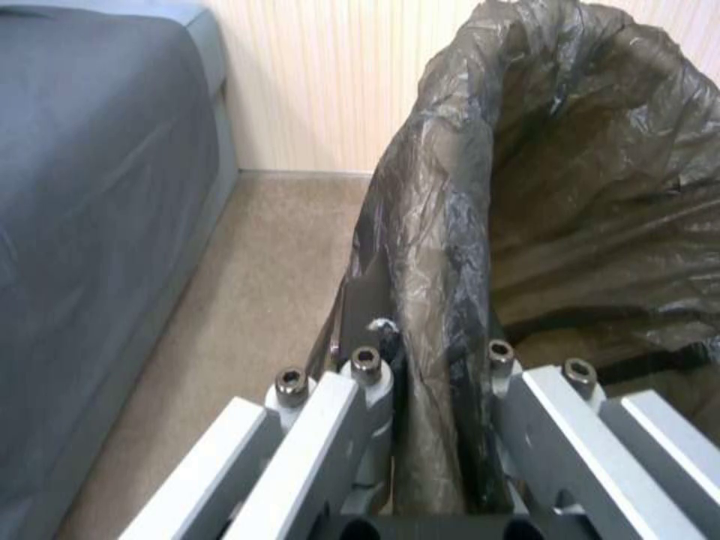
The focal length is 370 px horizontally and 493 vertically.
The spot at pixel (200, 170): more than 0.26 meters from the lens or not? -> Yes.
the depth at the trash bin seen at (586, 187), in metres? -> 0.200 meters.
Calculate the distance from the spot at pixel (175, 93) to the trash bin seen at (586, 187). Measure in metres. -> 0.549 meters.
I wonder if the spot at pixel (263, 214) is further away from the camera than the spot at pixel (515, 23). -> Yes.
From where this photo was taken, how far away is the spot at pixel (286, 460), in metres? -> 0.074 meters.
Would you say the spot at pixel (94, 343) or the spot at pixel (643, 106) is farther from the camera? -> The spot at pixel (94, 343).
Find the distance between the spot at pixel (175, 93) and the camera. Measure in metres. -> 0.545 meters.
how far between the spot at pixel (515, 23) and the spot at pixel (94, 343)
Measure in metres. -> 0.453 meters.
